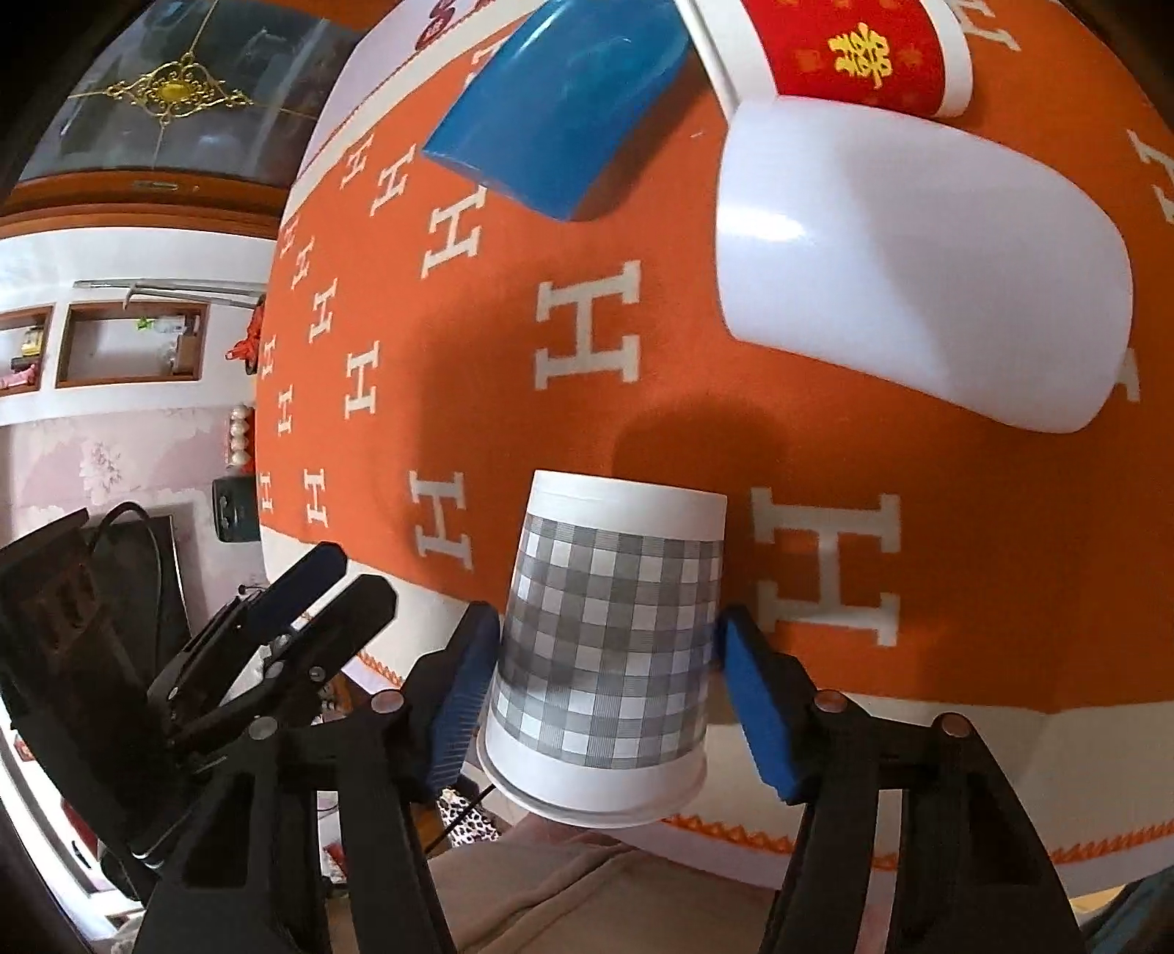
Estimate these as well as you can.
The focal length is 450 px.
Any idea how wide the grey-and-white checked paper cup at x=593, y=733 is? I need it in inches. 2.1 inches
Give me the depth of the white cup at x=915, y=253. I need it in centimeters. 5.8 centimeters
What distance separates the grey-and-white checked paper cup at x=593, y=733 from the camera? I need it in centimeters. 9.7 centimeters
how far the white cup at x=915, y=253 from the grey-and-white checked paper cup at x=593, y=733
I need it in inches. 4.8 inches
